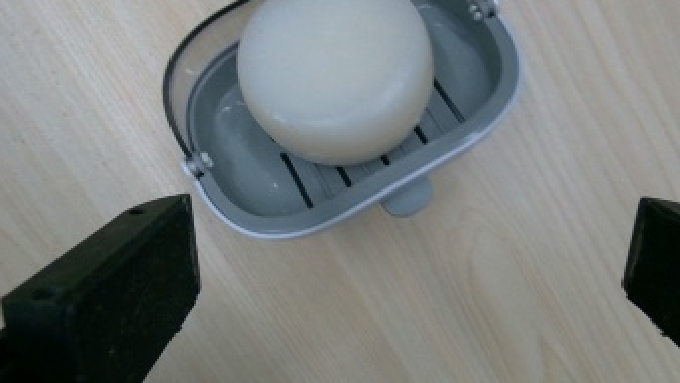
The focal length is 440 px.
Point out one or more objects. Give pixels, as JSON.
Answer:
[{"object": "soap", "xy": [335, 61]}]

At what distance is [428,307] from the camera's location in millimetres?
222

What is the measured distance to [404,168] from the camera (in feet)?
0.482

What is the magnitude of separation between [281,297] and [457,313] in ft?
0.293

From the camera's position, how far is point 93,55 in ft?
0.662

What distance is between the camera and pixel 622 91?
214 mm

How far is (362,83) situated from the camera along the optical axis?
0.136m

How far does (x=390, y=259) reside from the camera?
21.8cm

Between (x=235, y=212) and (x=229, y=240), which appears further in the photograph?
(x=229, y=240)

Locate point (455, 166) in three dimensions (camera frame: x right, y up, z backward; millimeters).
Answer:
(57, 13, -214)

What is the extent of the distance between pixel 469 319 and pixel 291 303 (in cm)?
9.1

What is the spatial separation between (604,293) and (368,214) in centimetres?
13.6

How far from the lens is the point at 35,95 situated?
203 millimetres

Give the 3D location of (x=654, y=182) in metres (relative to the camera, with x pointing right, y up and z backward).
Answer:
(0.168, 0.005, -0.221)

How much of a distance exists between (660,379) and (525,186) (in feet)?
0.454

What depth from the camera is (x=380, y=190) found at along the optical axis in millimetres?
146
